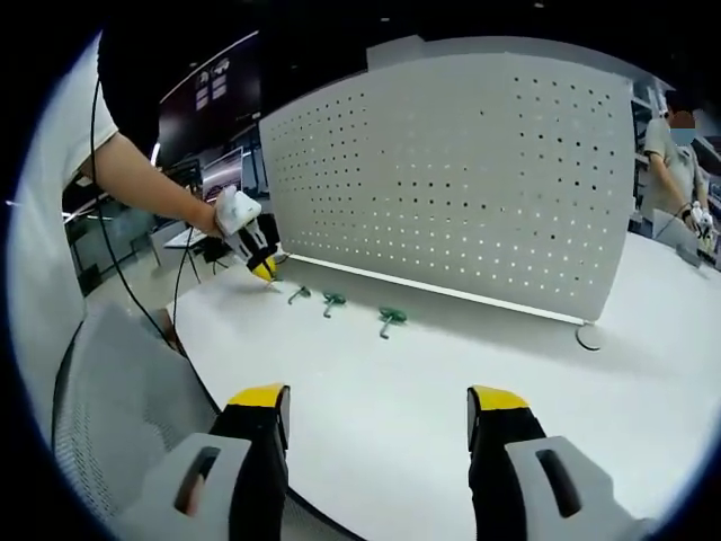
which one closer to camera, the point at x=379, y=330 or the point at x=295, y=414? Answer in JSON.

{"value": "point at x=295, y=414"}

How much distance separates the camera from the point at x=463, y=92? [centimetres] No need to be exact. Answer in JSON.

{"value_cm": 22}

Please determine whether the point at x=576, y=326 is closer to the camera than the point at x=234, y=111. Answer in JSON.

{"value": true}

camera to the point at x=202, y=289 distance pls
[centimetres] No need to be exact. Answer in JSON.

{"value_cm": 51}

